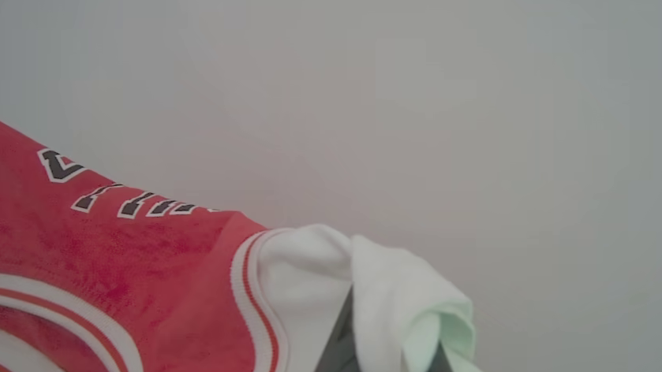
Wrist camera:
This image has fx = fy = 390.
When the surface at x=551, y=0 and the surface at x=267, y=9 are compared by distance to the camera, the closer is the surface at x=551, y=0.
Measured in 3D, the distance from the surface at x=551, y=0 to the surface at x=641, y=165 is 131 millimetres.
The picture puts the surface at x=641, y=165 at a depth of 254 millimetres.
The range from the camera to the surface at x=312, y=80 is 338 millimetres.
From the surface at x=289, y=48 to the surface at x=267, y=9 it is 32 millimetres.
